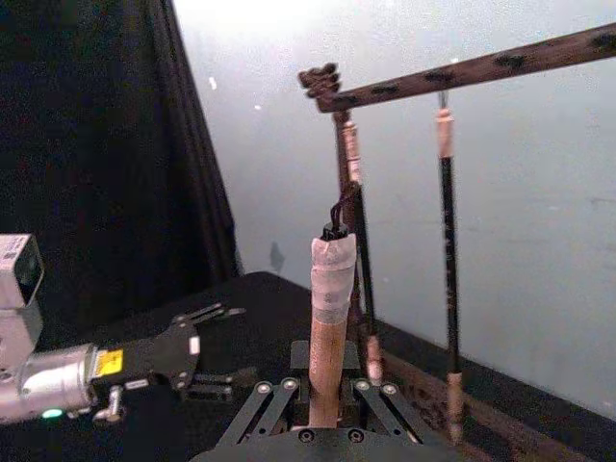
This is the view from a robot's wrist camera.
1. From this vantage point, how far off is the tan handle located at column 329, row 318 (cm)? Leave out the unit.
12.1
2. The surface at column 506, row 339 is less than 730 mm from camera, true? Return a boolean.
True
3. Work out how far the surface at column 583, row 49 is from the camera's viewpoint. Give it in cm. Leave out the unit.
16.7
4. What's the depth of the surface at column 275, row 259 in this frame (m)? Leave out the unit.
0.862
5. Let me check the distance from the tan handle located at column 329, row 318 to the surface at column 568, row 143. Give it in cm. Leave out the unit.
32.8
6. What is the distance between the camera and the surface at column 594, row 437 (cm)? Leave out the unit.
35.7
